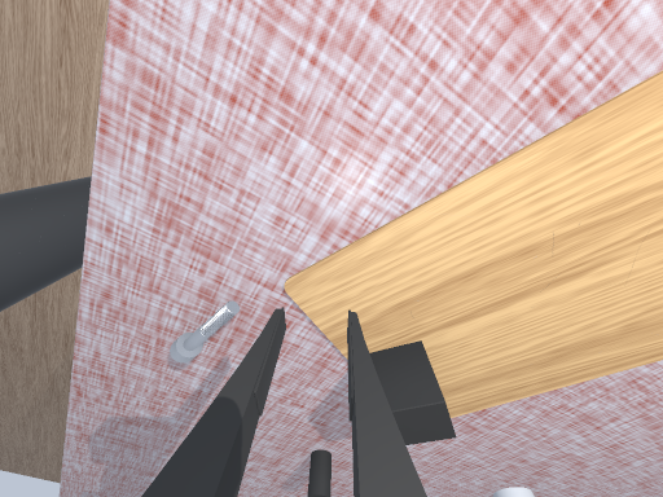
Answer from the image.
Could you tell me how far apart the block seen at (413, 394) and the bolt seen at (189, 347) really are?
=> Around 18.6 cm.
Determine the distance from the point at (211, 140) to the cylinder seen at (320, 474).
=> Around 38.6 cm.
Please tell me the depth of the bolt seen at (189, 347) as seen from the camera.
=> Around 19.7 cm.
farther from camera: the point at (323, 228) or the cylinder seen at (320, 474)?
=> The cylinder seen at (320, 474).
Work out how far the point at (174, 83) is from the point at (400, 410).
=> Around 25.0 cm.
Checking: how far is the block seen at (413, 394) from my camera right now?
=> Around 17.1 cm.
